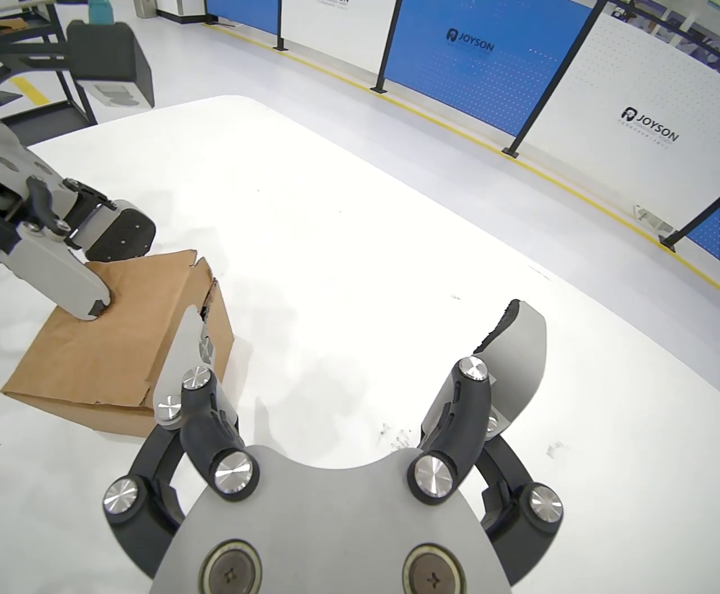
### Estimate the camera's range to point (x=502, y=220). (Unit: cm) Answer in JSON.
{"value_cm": 156.7}

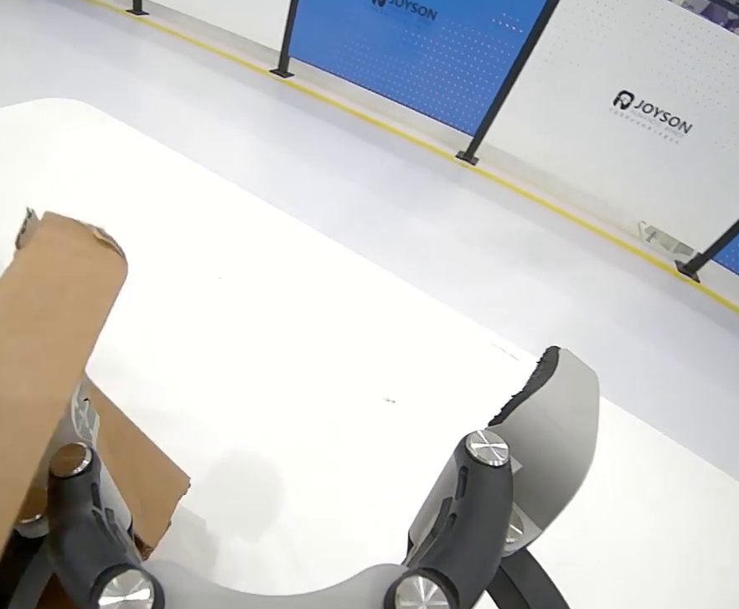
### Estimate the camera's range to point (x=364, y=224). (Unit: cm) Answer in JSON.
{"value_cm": 173.8}

